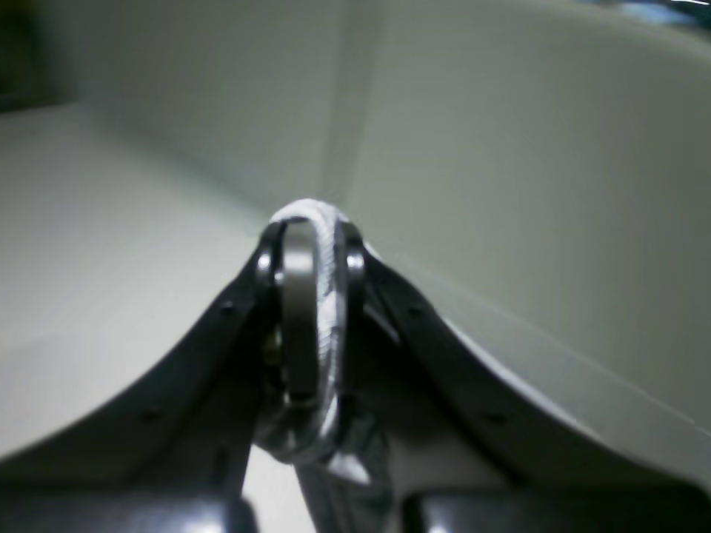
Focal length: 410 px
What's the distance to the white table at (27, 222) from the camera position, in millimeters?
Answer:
Maybe 596 millimeters.
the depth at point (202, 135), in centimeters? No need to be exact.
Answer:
About 71 centimeters from the camera.
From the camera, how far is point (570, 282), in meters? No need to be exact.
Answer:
Looks like 0.49 meters.
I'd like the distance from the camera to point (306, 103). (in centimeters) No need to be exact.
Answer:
The depth is 57 centimeters.
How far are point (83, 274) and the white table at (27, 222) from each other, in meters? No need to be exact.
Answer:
Just about 0.16 meters.
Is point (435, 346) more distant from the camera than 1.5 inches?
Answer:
Yes.
